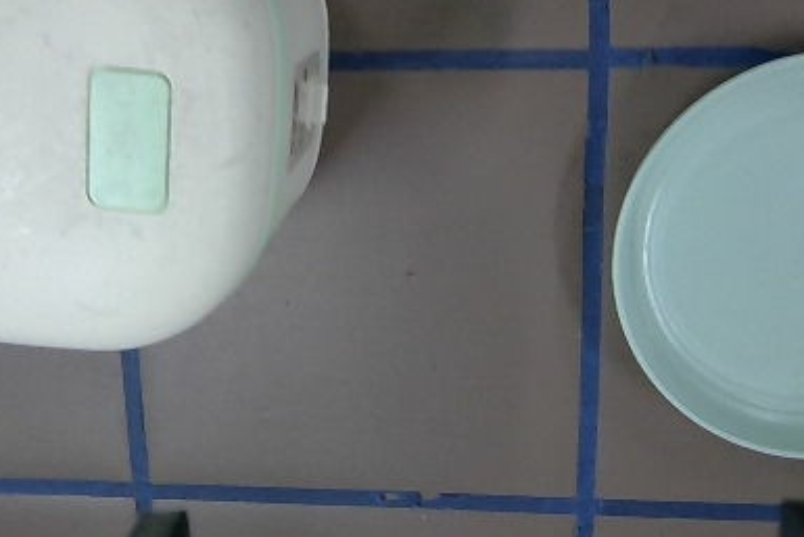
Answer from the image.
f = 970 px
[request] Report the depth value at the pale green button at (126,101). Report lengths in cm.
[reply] 30.1
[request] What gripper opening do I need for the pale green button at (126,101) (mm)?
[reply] 25
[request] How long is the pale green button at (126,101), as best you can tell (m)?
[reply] 0.045
